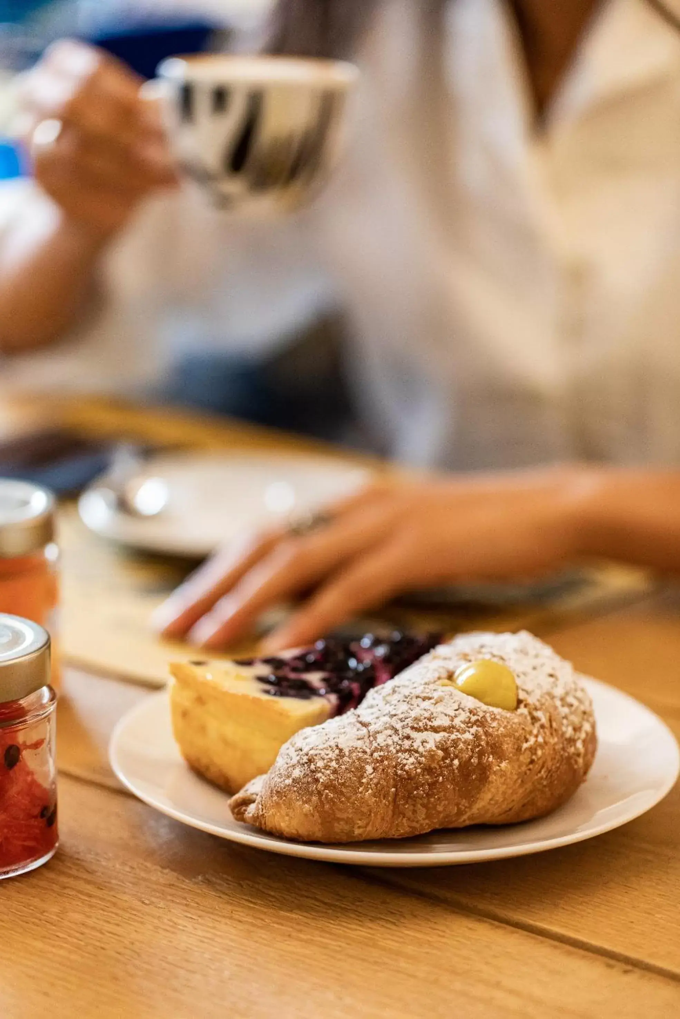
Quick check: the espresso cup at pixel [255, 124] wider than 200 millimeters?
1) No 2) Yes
1
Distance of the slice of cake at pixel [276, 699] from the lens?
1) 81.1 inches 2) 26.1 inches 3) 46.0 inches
2
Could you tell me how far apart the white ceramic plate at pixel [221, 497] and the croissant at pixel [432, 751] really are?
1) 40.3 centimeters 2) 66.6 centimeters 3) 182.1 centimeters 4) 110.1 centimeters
1
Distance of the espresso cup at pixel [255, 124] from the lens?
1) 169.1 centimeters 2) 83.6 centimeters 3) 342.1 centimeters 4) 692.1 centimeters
2
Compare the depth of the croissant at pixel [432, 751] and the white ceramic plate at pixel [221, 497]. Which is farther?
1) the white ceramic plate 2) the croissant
1
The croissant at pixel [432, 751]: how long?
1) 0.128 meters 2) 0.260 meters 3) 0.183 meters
1
